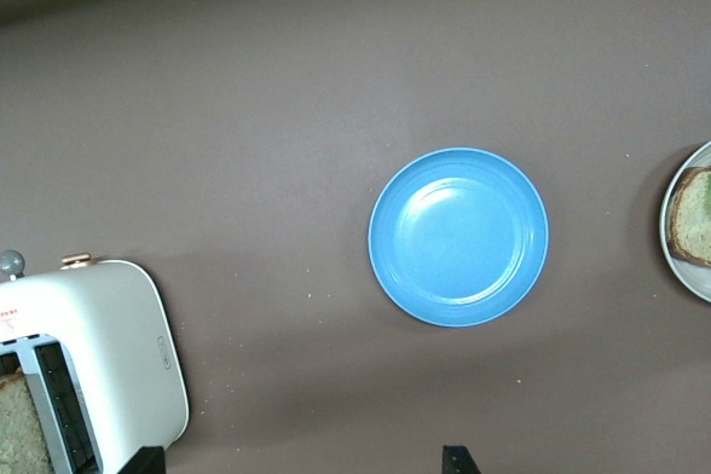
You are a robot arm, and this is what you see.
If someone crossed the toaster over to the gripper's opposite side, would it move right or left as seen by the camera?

Right.

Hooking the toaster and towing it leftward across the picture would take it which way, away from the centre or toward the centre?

Away from the centre.

